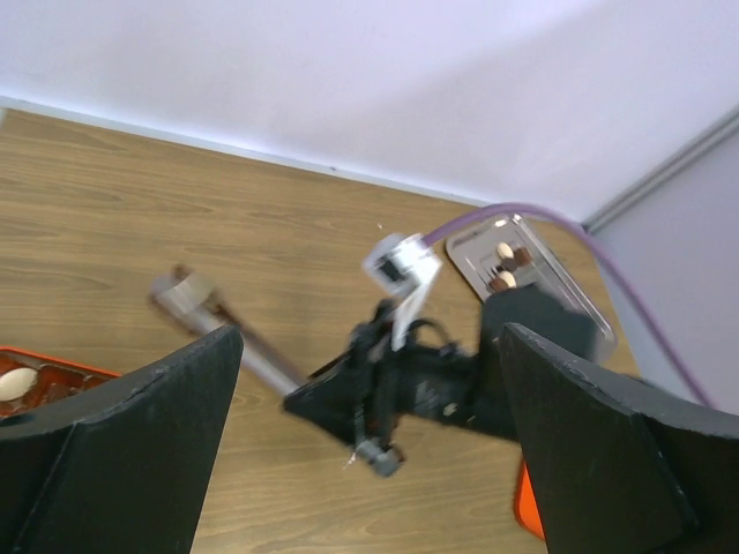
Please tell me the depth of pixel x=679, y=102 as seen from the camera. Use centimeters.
Its depth is about 79.1 centimetres.
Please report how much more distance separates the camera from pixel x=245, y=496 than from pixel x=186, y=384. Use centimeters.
Close to 39.7 centimetres.
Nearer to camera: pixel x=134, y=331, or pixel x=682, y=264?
Going with pixel x=134, y=331.
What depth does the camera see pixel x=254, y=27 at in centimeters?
Around 58.4 centimetres.
